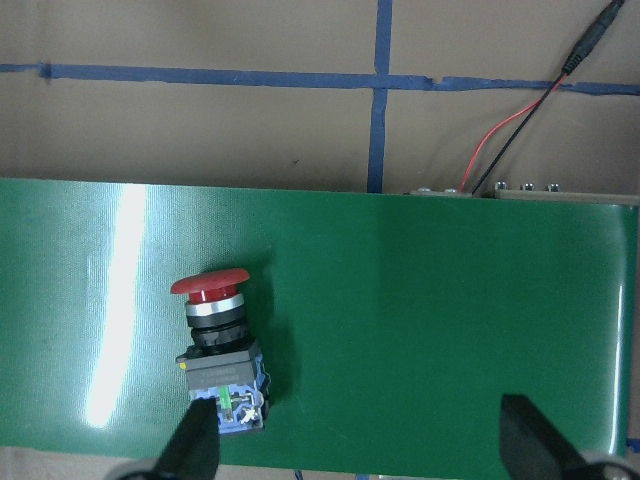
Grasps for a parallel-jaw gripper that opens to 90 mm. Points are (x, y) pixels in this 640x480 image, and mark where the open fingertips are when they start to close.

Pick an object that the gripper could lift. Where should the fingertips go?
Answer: [[166, 360], [278, 338]]

